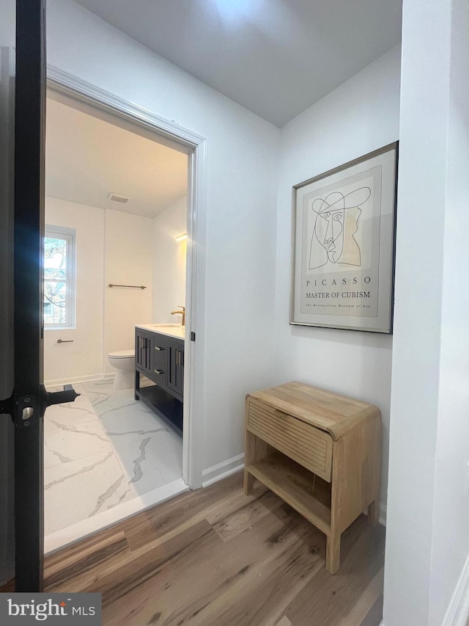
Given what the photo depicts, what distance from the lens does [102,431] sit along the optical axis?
7.02ft

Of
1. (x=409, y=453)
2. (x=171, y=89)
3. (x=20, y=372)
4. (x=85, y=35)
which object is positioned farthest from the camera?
(x=171, y=89)

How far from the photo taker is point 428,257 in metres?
0.71

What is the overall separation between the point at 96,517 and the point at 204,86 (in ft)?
8.10

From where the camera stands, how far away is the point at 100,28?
1.16 meters

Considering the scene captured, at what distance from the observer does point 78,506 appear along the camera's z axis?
1366 millimetres

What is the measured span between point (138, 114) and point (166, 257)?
7.93 ft

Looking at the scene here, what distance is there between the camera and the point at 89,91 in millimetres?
1133

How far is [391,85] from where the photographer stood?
126 centimetres

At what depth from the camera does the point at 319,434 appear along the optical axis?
1085 mm

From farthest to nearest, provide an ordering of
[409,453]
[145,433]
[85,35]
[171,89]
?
[145,433] > [171,89] > [85,35] > [409,453]

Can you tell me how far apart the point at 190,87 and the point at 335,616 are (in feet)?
8.27

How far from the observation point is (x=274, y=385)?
1.89 m

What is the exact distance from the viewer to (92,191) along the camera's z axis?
301cm

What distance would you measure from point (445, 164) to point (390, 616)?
137cm

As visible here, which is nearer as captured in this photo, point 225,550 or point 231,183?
point 225,550

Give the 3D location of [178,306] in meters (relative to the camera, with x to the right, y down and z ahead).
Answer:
(-0.75, -0.09, 3.31)

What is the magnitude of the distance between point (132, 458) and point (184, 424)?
60 cm

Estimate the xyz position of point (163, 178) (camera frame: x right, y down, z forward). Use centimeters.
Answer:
(-76, -142, 264)

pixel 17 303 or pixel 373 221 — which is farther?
pixel 373 221

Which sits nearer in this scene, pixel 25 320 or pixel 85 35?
pixel 25 320

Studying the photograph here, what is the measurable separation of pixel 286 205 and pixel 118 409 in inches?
99.5

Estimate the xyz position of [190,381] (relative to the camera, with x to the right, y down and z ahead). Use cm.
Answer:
(-27, 42, 152)
